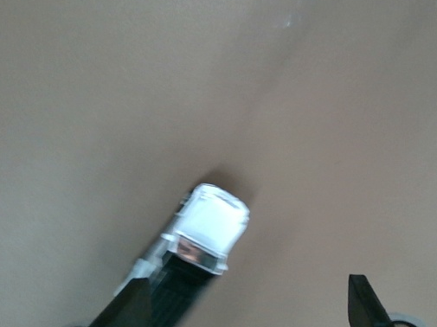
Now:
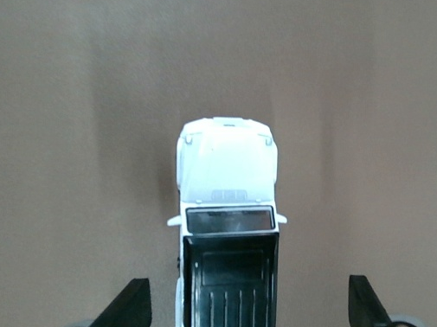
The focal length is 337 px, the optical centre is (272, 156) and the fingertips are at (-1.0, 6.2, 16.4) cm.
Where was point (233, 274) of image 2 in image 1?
[182, 285]
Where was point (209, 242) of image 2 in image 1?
[181, 262]
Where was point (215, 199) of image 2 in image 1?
[197, 237]
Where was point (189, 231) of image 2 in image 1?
[176, 249]
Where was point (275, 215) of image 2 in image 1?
[220, 264]
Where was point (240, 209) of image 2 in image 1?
[205, 250]
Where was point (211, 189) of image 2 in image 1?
[198, 231]
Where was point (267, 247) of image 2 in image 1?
[206, 280]
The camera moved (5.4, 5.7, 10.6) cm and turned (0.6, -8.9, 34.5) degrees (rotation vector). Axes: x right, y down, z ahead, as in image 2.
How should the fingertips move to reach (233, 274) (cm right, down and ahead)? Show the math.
Same point in image 1: (182, 285)
Lens distortion: small
With the camera's turn undone = (182, 285) rotated by (-0.6, 8.9, -34.5) degrees = (321, 300)
Disparity in x = 321 - 233 = 88 px
Pixels from centre = 321 - 272 = 49 px
Depth = (focal length * move right - pixels from centre * move ahead) / disparity = (337 * 5.4 - 49 * 10.6) / 88 = (1819.8 - 519.4) / 88 = 1300.4 / 88 = 14.8 cm
Right of the camera = (x - centre x) * depth / focal length = (233 - 272) * 14.8 / 337 = -1.7 cm
Down from the camera = (y - centre y) * depth / focal length = (274 - 156) * 14.8 / 337 = 5.2 cm
From the fingertips = (right, down, depth) - fingertips = (-1.7, 5.2, 14.8) - (-1.0, 6.2, 16.4) = (-0.7, -1.0, -1.6) cm
Between the fingers? maybe
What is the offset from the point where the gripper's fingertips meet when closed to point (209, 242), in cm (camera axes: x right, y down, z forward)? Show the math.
Same point in image 1: (181, 262)
Lens distortion: small
With the camera's turn undone = (181, 262) rotated by (-0.6, 8.9, -34.5) degrees = (307, 282)
Disparity in x = 307 - 209 = 98 px
Pixels from centre = 307 - 272 = 35 px
Depth = (focal length * move right - pixels from centre * move ahead) / disparity = (337 * 5.4 - 35 * 10.6) / 98 = (1819.8 - 371) / 98 = 1448.8 / 98 = 14.8 cm
Right of the camera = (x - centre x) * depth / focal length = (209 - 272) * 14.8 / 337 = -2.8 cm
Down from the camera = (y - centre y) * depth / focal length = (242 - 156) * 14.8 / 337 = 3.8 cm
From the fingertips = (right, down, depth) - fingertips = (-2.8, 3.8, 14.8) - (-1.0, 6.2, 16.4) = (-1.8, -2.4, -1.6) cm
Between the fingers? no
